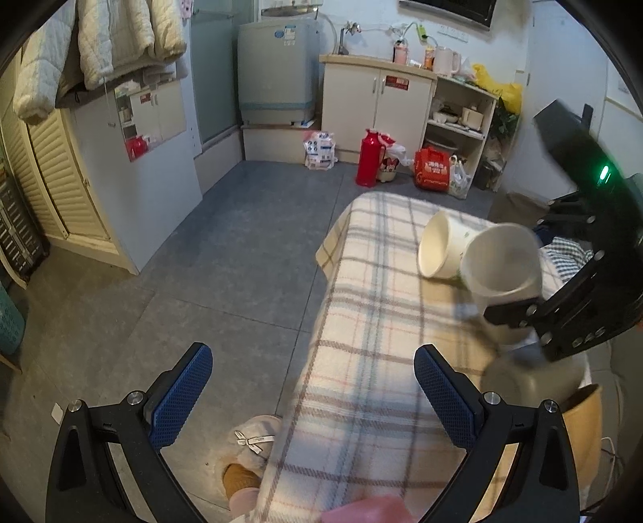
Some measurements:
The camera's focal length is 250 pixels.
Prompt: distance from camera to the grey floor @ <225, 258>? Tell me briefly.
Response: The depth is 98.1 cm.

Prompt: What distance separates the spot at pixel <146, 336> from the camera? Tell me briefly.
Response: 71.8 cm, roughly.

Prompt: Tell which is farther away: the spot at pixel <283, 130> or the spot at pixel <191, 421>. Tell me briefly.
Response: The spot at pixel <283, 130>, it's more distant.

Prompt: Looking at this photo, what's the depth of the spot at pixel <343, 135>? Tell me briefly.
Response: Close to 149.5 cm.

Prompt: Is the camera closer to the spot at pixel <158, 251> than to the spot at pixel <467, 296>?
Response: no

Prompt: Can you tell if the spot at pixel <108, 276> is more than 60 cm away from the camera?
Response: yes

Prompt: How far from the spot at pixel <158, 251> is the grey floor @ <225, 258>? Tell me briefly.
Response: approx 36.5 cm

